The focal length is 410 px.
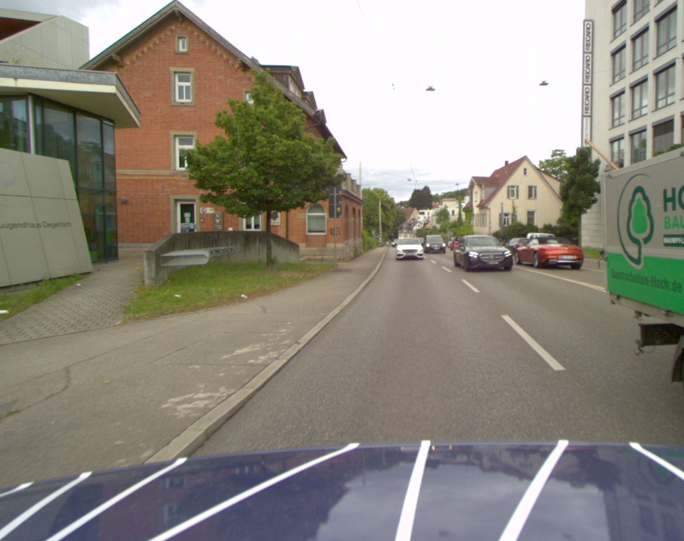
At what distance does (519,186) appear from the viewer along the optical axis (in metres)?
51.2

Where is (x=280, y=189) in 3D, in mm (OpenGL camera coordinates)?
(-1867, 2716, -14183)

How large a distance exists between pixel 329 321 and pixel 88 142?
35.1 ft

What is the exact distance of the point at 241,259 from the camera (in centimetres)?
1963

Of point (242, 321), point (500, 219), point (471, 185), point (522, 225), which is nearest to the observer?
point (242, 321)

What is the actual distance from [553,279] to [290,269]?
10.4 m

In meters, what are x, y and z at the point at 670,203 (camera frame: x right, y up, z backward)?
(2.41, 0.48, -2.53)

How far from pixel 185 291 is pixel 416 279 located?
7320mm

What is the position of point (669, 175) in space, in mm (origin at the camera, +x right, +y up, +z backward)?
(2385, 679, -2493)

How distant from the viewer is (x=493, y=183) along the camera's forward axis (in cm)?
5434

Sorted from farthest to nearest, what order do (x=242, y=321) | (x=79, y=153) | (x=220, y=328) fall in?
1. (x=79, y=153)
2. (x=242, y=321)
3. (x=220, y=328)

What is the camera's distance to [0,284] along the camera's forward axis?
34.3ft

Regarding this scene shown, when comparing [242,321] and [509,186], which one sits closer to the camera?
[242,321]

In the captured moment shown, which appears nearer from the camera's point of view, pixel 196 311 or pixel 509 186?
pixel 196 311

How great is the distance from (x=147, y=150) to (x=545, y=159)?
63.5m

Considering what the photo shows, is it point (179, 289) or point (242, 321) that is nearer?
point (242, 321)

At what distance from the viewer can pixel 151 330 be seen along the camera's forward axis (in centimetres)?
810

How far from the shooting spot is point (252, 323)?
8.29m

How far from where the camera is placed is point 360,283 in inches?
557

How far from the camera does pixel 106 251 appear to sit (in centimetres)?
1778

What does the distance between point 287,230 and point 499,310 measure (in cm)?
1610

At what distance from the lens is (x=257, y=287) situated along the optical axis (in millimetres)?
12752

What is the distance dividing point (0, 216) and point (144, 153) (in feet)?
44.7
